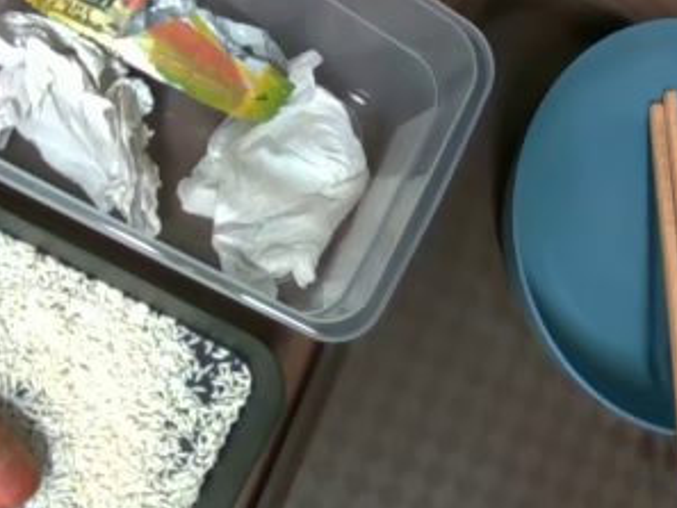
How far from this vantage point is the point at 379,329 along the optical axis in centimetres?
36.0

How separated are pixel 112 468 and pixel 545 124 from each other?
0.265m

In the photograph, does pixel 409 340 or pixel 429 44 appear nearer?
pixel 429 44

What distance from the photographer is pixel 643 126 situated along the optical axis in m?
0.401

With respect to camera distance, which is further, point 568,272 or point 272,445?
point 568,272

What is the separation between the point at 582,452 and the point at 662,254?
0.110 m

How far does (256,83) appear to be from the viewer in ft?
0.938

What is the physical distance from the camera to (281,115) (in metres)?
0.326

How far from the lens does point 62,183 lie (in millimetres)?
322

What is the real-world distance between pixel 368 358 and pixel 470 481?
8.2 cm

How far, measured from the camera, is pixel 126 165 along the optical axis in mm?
301

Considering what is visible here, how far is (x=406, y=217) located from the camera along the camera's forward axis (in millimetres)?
274

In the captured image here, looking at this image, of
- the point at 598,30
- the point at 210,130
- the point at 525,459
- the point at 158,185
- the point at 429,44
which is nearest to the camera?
the point at 429,44

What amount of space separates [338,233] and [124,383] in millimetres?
118

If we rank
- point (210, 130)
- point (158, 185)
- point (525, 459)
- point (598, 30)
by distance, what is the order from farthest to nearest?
1. point (598, 30)
2. point (525, 459)
3. point (210, 130)
4. point (158, 185)

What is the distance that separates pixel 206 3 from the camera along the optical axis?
342 mm

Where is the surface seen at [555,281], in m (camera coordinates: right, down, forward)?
(0.112, 0.014, 0.382)

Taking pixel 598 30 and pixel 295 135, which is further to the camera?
pixel 598 30

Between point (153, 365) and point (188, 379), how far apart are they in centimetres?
1.6

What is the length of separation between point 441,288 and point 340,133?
9.4cm

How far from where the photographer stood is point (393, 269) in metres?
0.266

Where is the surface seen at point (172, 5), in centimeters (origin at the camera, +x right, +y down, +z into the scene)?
(-7.0, -10.4, 31.4)

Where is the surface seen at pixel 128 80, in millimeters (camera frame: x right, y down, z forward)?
(-87, -72, 310)
